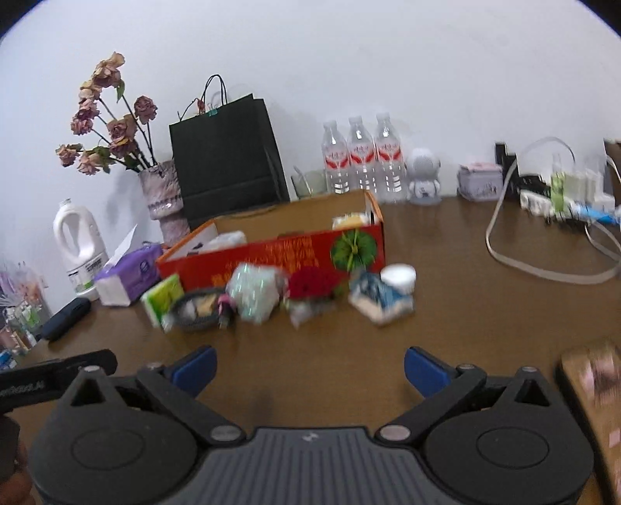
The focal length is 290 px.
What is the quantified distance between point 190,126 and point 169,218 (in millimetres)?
258

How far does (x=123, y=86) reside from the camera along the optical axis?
424 mm

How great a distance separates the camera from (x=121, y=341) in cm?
34.7

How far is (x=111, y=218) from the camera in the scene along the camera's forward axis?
0.881 meters

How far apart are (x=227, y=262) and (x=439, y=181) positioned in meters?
0.575

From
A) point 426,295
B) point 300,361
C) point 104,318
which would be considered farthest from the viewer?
point 104,318

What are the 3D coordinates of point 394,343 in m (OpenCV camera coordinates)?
(0.074, 0.057, 0.250)

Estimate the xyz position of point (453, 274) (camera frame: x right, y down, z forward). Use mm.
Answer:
(177, -8, 330)

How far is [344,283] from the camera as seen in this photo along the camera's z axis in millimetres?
364

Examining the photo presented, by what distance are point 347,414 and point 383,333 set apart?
9.6cm

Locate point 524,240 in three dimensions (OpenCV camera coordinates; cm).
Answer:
(33.9, -6.3, 36.6)

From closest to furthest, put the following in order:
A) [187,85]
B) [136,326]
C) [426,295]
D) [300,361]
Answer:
[300,361] → [426,295] → [136,326] → [187,85]

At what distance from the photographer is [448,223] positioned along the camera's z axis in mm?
488

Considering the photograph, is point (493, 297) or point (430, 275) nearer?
point (493, 297)

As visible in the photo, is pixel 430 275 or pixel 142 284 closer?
pixel 430 275

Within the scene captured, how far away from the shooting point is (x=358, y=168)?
25.16 inches

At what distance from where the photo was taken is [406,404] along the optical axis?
18.9cm

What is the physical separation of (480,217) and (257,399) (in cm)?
51.4

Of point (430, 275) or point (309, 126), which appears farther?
point (309, 126)

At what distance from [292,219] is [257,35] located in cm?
52.7

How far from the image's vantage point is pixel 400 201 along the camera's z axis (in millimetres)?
671

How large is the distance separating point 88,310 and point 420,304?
61.9 cm

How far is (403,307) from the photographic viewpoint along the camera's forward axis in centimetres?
27.3
